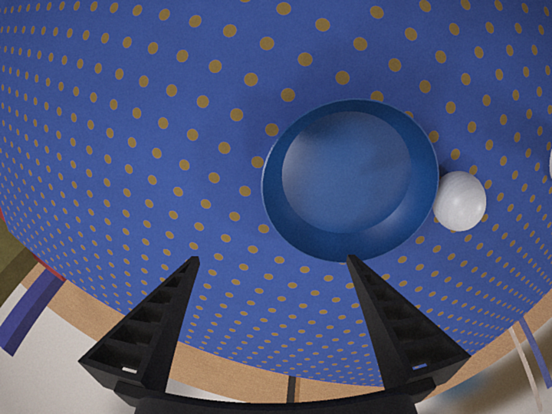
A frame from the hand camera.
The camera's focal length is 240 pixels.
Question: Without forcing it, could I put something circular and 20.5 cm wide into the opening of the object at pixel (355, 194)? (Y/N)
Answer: N

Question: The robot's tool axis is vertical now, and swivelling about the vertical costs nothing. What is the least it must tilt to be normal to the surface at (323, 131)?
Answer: 0°

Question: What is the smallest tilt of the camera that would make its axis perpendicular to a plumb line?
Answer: 58°

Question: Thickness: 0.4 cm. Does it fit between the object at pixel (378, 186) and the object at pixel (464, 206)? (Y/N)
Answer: Y

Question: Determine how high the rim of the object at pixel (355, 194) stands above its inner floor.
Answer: 3.0 cm

